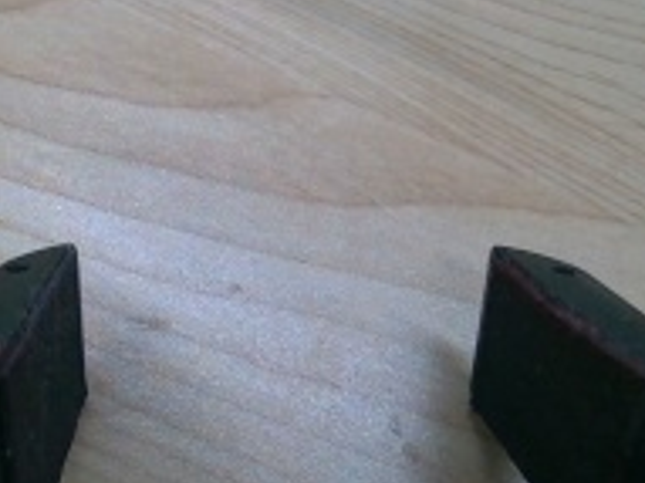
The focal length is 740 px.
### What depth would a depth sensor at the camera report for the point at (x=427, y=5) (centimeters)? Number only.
15.6

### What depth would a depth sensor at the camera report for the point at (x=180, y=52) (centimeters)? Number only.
14.3

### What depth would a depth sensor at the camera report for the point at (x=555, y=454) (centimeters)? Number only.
8.2

